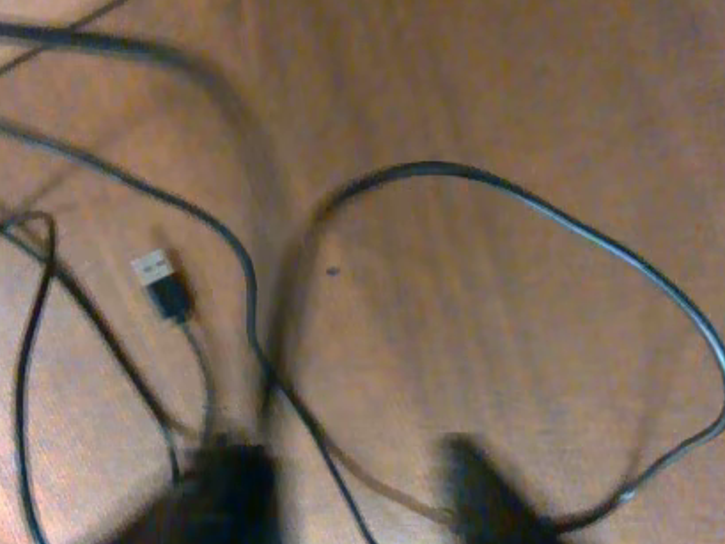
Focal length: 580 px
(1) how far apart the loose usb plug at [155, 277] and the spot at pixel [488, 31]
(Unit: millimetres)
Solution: That's roughly 179 mm.
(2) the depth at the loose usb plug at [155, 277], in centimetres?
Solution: Looks like 25.8 cm.
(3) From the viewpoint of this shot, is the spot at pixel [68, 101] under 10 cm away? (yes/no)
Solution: No
